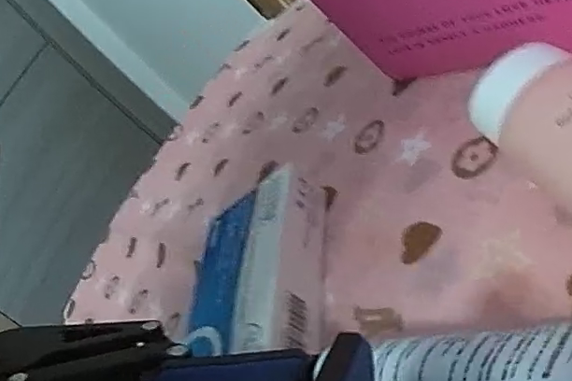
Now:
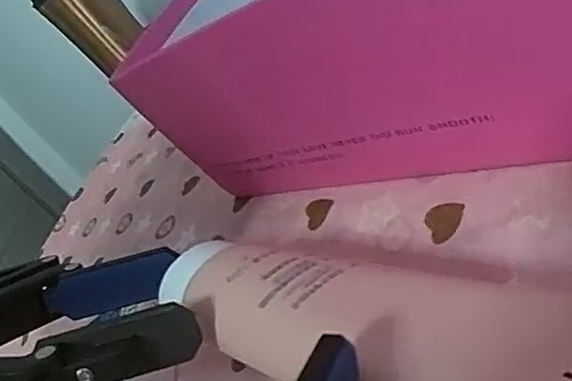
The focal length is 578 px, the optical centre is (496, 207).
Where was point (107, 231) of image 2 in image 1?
[233, 133]
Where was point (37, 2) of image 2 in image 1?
out of view
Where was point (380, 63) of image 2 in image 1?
out of view
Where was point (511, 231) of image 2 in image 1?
out of view
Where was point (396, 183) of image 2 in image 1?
out of view
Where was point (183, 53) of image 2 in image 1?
out of view
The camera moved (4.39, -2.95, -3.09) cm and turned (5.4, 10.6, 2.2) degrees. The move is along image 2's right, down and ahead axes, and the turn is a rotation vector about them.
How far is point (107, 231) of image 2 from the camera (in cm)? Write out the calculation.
Match in image 1: (233, 133)
Lens distortion: too large to triangulate
Depth by eye ≈ 37.3 cm
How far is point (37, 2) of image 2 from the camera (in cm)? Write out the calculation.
Match in image 1: out of view, so can't triangulate
Depth by eye ≈ 40.7 cm
